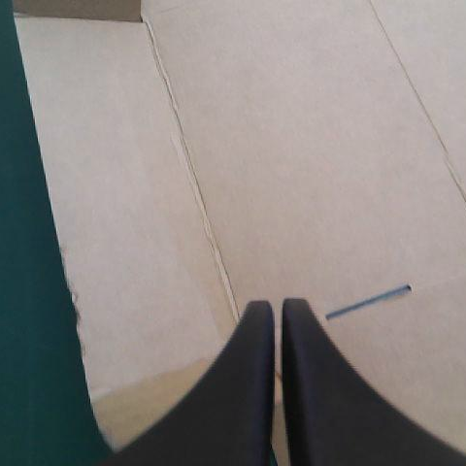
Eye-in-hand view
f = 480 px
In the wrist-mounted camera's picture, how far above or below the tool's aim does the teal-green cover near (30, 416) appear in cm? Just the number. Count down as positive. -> +17.4
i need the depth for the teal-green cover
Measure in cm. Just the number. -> 32.6
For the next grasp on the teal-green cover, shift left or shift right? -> left
